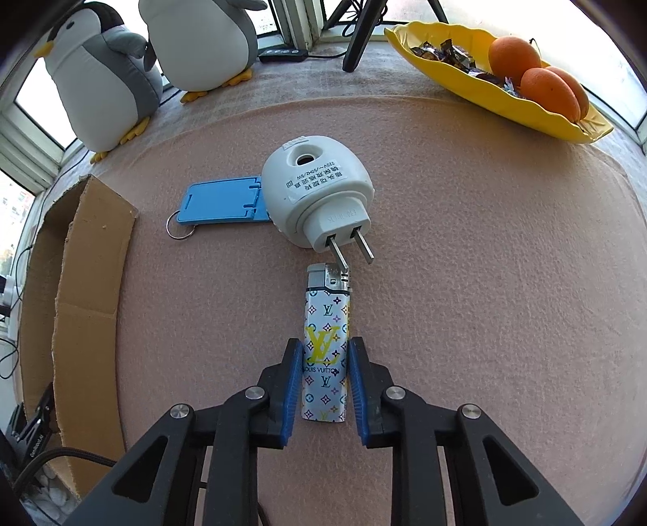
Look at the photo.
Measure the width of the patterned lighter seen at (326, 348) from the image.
about 0.8 inches
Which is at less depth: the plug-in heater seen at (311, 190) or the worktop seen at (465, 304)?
the plug-in heater
